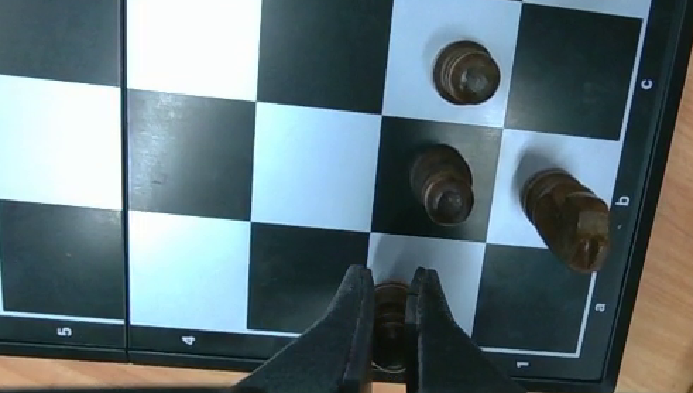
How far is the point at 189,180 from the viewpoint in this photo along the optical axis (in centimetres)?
16.3

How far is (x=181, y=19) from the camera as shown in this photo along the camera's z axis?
0.15 metres

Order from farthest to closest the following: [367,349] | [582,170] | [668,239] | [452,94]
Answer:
[668,239], [582,170], [452,94], [367,349]

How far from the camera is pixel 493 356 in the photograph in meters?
0.17

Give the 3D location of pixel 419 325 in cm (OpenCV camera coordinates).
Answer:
(1.3, 2.2, 10.1)

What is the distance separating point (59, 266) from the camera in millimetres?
170

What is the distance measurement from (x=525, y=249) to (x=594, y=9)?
65mm

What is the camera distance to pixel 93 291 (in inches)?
6.77

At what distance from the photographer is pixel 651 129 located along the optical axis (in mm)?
152

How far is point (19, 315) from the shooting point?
6.88 inches

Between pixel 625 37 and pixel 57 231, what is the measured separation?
0.15 metres

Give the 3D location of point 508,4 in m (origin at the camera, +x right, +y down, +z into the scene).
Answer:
(0.040, -0.047, 0.146)

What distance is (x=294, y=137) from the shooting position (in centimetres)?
15.8

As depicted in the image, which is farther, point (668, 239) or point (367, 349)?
point (668, 239)

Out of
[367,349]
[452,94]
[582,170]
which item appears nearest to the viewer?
[367,349]

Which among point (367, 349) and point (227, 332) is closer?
point (367, 349)

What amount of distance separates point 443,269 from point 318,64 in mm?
64

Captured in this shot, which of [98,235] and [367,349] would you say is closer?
[367,349]

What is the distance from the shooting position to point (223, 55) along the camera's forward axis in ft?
0.50

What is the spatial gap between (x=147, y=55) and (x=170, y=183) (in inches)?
1.26

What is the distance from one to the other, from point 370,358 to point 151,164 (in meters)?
0.09

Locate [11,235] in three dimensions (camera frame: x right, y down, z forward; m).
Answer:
(-0.086, 0.010, 0.169)

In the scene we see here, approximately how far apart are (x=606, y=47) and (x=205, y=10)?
0.326 ft
